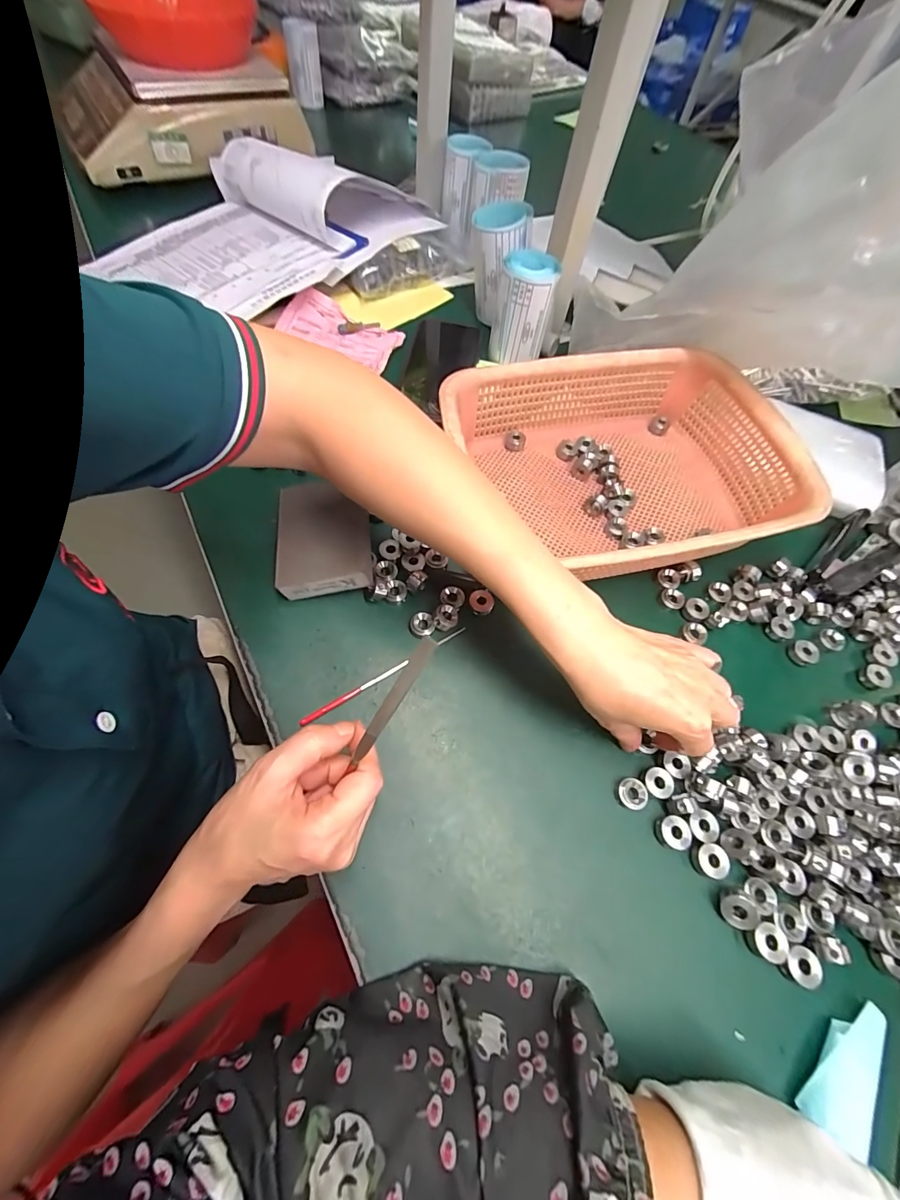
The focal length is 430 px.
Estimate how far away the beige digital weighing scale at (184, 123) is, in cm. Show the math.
Opposite edges: (58, 128), (296, 100)
Real size ≈ 34.9 cm
Apparent size = √((296 - 58)² + (128 - 100)²) = 240 px
Distance from the camera = focal length · real size / apparent size = 430 · 34.9 / 240 = 62.5 cm
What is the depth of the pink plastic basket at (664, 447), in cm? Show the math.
Opposite edges: (440, 389), (830, 507)
Real size ≈ 36.8 cm
Apparent size = √((830 - 440)² + (507 - 389)²) = 407 px
Distance from the camera = focal length · real size / apparent size = 430 · 36.8 / 407 = 38.9 cm
